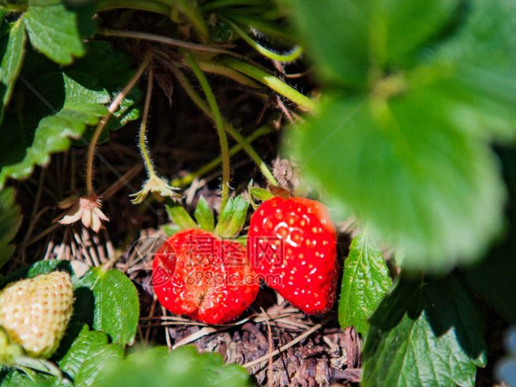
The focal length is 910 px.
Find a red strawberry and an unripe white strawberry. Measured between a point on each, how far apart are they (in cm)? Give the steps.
Red strawberry: at (296, 251), depth ≈ 23.6 cm
Unripe white strawberry: at (35, 311), depth ≈ 22.5 cm
Difference across the image ≈ 6.8 cm
Depth difference = 23.6 - 22.5 = 1.1 cm
Total distance = √(difference across the image² + depth difference²) = √(6.8² + 1.1²) = 6.9 cm
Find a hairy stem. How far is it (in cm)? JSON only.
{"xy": [217, 128], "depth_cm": 25.0}
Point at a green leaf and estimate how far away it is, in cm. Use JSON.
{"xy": [407, 175], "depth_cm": 18.2}
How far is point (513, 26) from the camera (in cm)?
18.6
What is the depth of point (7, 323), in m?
0.225
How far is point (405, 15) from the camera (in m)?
0.186
